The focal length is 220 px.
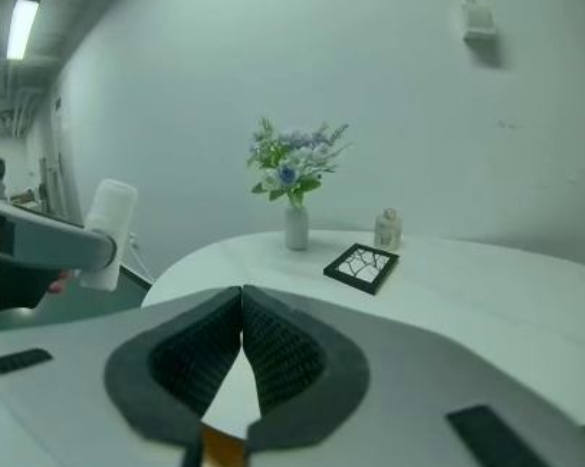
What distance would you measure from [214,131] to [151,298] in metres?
0.656

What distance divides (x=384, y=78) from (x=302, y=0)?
36.8cm

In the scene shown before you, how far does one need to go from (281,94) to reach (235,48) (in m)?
0.275

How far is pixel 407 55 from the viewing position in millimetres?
443

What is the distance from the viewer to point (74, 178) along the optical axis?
1.709 m

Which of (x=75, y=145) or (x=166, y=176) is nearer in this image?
(x=166, y=176)

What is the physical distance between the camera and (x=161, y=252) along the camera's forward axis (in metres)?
1.181

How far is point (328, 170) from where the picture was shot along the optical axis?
43.7cm

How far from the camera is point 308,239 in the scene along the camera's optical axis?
634 mm

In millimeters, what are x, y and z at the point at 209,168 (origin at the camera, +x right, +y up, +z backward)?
(-341, 262, -819)

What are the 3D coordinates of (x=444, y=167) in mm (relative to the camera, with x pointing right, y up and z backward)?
(414, 154, -529)

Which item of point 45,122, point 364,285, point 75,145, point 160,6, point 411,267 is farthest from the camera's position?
point 45,122

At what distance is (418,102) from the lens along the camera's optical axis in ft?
1.598

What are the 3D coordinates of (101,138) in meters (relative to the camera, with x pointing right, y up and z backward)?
(-1.480, 0.687, -1.165)

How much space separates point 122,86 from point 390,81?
58.09 inches

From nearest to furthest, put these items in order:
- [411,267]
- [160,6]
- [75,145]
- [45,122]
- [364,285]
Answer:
[364,285], [411,267], [160,6], [75,145], [45,122]

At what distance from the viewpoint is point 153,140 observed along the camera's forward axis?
2.972 feet

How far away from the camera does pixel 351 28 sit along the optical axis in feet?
1.483

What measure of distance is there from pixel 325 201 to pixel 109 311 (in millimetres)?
1623

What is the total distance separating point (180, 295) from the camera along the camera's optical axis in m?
0.383

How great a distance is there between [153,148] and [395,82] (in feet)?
3.679

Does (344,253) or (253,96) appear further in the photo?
(253,96)
